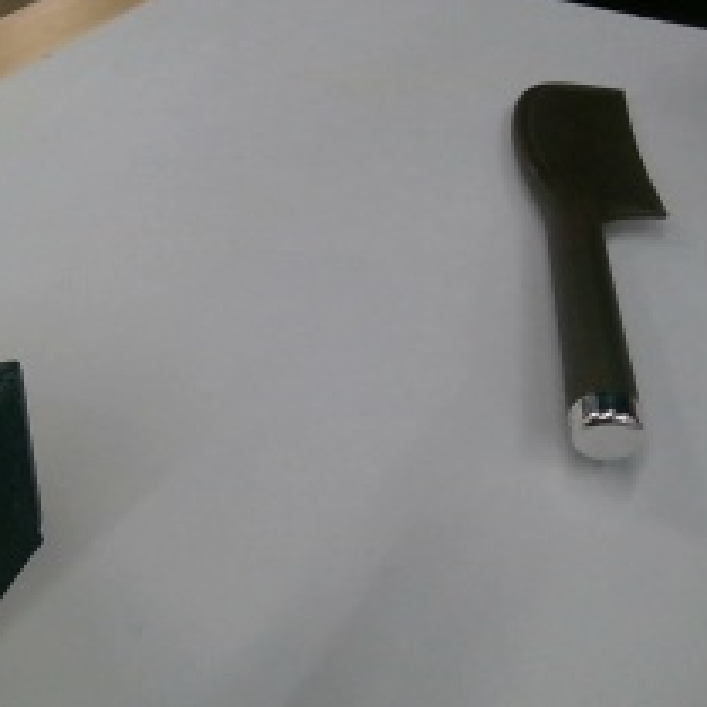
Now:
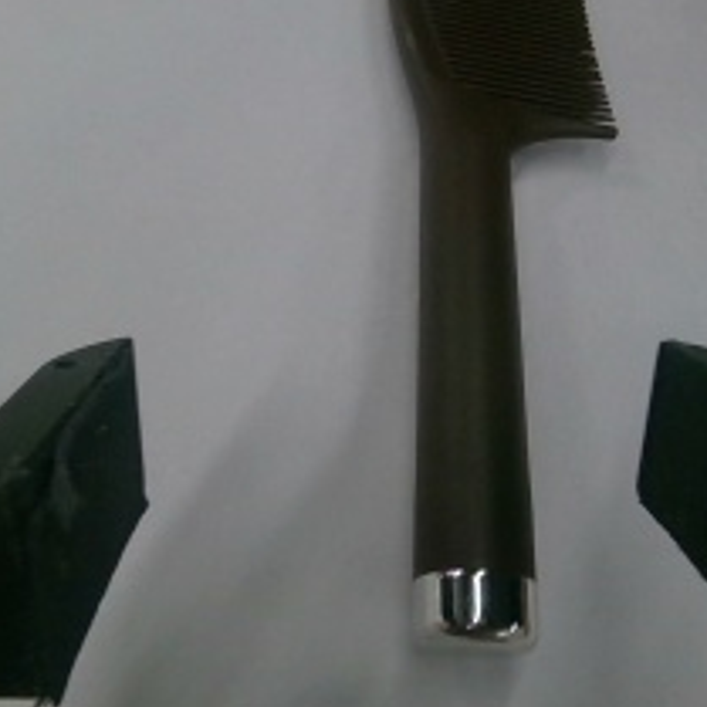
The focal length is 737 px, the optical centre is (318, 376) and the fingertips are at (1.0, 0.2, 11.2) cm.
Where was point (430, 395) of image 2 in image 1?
[565, 325]
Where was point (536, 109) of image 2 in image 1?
[615, 201]
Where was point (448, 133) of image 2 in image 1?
[560, 210]
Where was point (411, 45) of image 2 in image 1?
[531, 171]
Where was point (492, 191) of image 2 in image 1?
[592, 236]
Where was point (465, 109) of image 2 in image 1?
[571, 200]
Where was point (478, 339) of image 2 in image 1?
[593, 301]
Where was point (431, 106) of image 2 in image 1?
[548, 201]
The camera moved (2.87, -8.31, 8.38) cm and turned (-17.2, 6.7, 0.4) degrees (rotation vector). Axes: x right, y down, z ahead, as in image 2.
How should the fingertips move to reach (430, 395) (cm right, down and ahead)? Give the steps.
In image 1: (565, 325)
Lens distortion: small
Without the rotation = (565, 325) rotated by (17.2, -6.7, -0.4) degrees = (484, 95)
Disparity in y = 95 - 395 = -300 px
Pixels from centre = 95 - 376 = -281 px
Depth = (focal length * move down - pixels from centre * move ahead) / disparity = (737 * (-8.31) - (-281) * 8.38) / (-300) = (-6124.47 - (-2354.78)) / (-300) = -3769.69 / (-300) = 12.6 cm
Right of the camera = (x - centre x) * depth / focal length = (430 - 318) * 12.6 / 737 = 1.9 cm
Down from the camera = (y - centre y) * depth / focal length = (395 - 376) * 12.6 / 737 = 0.3 cm
From the fingertips = (right, down, depth) - fingertips = (1.9, 0.3, 12.6) - (1.0, 0.2, 11.2) = (0.9, 0.1, 1.4) cm
Would closing now pinch that exact spot? maybe
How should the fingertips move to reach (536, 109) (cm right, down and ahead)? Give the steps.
In image 1: (615, 201)
Lens distortion: small
Without the rotation = (615, 201) rotated by (17.2, -6.7, -0.4) degrees = (547, -48)
Disparity in y = -48 - 109 = -157 px
Pixels from centre = -48 - 376 = -424 px
Depth = (focal length * move down - pixels from centre * move ahead) / disparity = (737 * (-8.31) - (-424) * 8.38) / (-157) = (-6124.47 - (-3553.12)) / (-157) = -2571.35 / (-157) = 16.4 cm
Right of the camera = (x - centre x) * depth / focal length = (536 - 318) * 16.4 / 737 = 4.9 cm
Down from the camera = (y - centre y) * depth / focal length = (109 - 376) * 16.4 / 737 = -5.9 cm
From the fingertips = (right, down, depth) - fingertips = (4.9, -5.9, 16.4) - (1.0, 0.2, 11.2) = (3.9, -6.1, 5.2) cm
Would closing now pinch that exact spot? no
